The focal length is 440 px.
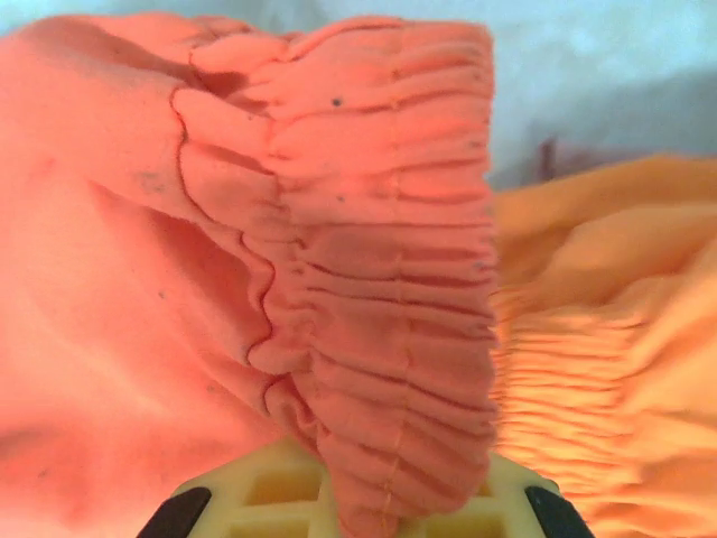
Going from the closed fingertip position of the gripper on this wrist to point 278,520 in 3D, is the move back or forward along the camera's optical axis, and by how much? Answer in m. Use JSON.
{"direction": "back", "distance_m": 0.035}

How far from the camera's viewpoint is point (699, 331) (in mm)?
151

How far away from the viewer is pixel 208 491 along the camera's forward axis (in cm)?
6.2

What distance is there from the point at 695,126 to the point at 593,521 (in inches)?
9.44

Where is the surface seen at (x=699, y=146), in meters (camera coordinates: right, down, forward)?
(0.209, -0.078, 0.267)

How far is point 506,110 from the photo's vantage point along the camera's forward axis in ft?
0.852

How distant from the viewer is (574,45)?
0.864 ft

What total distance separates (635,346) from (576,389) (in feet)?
0.085

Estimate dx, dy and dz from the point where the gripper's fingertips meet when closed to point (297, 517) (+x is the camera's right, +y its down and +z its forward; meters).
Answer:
(-0.009, -0.003, -0.035)

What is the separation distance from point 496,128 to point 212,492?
25.1 centimetres

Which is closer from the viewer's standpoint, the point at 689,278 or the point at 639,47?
the point at 689,278

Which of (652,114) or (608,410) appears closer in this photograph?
(608,410)

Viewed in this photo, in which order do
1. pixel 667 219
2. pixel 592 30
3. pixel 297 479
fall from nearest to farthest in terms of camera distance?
1. pixel 297 479
2. pixel 667 219
3. pixel 592 30

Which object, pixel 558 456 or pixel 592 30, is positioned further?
pixel 592 30

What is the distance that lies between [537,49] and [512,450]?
227 mm

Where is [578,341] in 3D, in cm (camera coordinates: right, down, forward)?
(8.2, 2.5, 16.4)

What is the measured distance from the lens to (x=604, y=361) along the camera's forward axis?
161mm

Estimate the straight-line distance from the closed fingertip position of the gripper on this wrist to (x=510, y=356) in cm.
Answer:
9.8

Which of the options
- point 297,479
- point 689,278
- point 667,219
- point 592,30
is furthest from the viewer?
point 592,30

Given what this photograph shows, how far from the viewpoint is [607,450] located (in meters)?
0.164

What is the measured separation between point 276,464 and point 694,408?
0.159 meters

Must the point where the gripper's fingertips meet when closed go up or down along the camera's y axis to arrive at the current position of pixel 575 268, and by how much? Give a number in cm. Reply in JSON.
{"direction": "up", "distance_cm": 3.8}

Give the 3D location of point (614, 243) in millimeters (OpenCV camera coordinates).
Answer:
(106, -12, 181)

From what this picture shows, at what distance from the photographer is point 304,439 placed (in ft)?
0.253

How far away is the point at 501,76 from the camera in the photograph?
0.260 m

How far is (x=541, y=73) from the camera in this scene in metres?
0.262
